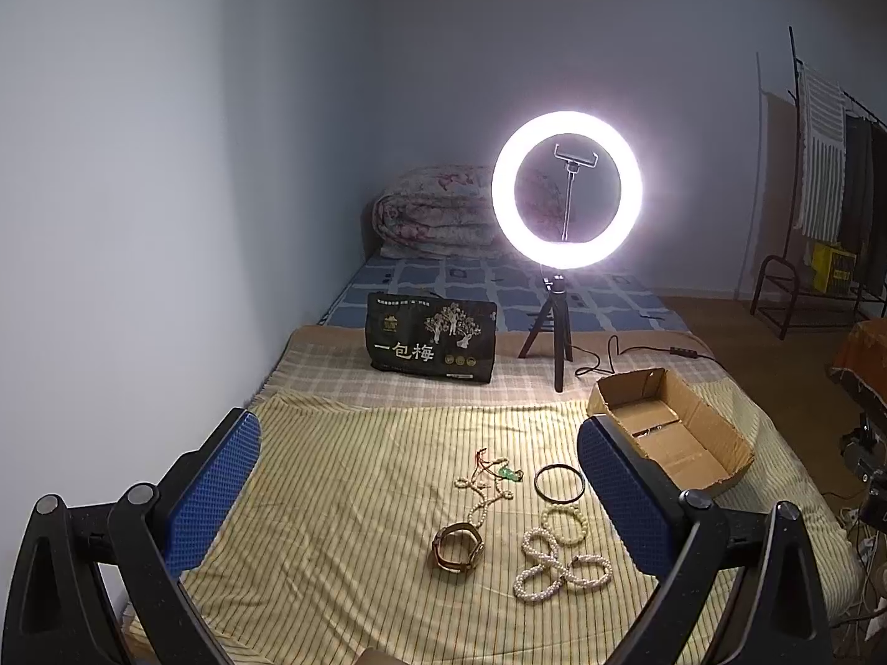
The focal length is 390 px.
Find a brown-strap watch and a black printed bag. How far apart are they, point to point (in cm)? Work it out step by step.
Brown-strap watch: at (458, 547), depth ≈ 37.9 cm
Black printed bag: at (431, 339), depth ≈ 68.8 cm
Difference in the image plane ≈ 21.9 cm
Depth difference = 68.8 − 37.9 = 30.9 cm
Straight-line distance = √(difference in the image plane² + depth difference²) = √(21.9² + 30.9²) = 37.9 cm
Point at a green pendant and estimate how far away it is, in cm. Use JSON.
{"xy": [508, 474], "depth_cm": 47.7}
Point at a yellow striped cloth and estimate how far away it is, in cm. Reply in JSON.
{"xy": [351, 504], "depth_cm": 43.6}
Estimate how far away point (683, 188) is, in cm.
165.3
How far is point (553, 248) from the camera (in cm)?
60.5
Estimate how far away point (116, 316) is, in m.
0.336
